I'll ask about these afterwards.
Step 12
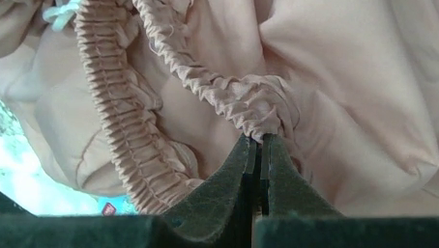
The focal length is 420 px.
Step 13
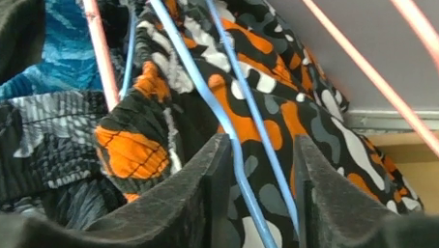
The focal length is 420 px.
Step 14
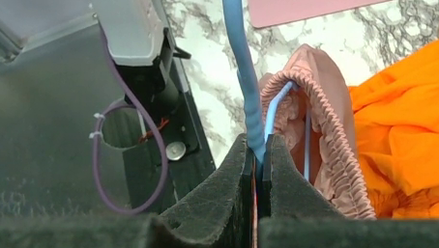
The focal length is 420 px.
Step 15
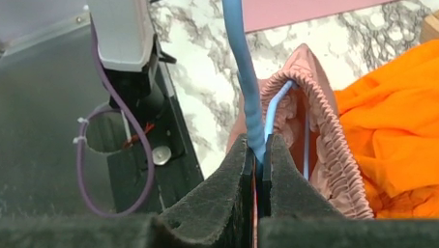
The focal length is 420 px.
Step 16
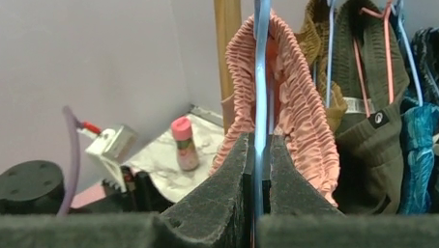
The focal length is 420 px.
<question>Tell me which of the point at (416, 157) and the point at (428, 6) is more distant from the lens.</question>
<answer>point at (428, 6)</answer>
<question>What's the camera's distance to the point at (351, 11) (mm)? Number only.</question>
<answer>593</answer>
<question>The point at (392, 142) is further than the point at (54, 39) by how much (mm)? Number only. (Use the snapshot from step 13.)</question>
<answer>115</answer>
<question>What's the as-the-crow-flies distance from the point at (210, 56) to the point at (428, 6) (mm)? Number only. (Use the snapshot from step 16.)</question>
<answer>559</answer>
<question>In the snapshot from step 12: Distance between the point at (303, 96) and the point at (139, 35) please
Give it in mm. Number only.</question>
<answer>89</answer>
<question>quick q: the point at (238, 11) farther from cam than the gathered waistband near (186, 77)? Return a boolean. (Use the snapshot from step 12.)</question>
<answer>True</answer>
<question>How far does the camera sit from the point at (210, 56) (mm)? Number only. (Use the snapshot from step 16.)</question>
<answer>1031</answer>
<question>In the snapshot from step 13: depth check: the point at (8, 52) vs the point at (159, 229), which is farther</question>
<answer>point at (8, 52)</answer>
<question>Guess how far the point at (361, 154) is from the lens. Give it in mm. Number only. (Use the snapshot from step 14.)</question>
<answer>458</answer>
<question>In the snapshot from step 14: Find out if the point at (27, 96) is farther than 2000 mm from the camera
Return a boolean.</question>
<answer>False</answer>
